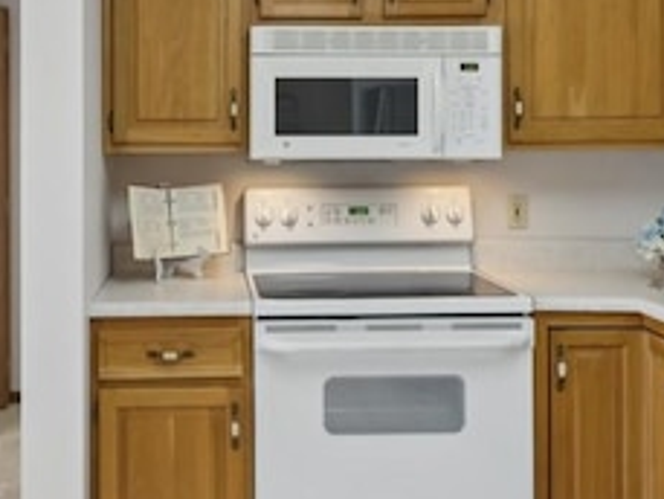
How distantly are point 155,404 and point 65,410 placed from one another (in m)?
0.26

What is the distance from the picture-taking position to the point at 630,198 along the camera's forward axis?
3.32 m

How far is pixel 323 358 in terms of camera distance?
261 cm

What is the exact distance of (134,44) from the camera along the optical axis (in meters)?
2.82

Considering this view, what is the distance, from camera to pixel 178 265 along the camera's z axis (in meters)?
3.05

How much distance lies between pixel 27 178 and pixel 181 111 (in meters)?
0.63

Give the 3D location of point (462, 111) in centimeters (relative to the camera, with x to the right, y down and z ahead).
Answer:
(40, -43, 289)

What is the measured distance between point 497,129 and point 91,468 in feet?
5.10

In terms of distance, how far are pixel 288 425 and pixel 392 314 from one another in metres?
0.42

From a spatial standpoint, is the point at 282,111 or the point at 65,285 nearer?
the point at 65,285

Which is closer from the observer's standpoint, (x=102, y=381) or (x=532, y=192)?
(x=102, y=381)

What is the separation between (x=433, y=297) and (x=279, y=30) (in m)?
0.93

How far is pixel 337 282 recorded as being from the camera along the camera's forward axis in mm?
2966

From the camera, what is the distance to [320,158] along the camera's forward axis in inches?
113

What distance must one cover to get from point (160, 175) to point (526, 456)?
1.46m

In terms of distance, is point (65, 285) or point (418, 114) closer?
point (65, 285)

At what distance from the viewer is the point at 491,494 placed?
2.70 metres

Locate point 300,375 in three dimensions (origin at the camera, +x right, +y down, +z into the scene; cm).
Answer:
(-9, 33, 261)

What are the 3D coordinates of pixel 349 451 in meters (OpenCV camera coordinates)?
(0.04, 0.54, 2.65)

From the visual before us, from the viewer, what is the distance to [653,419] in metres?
2.66

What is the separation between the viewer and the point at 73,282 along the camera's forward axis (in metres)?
2.43
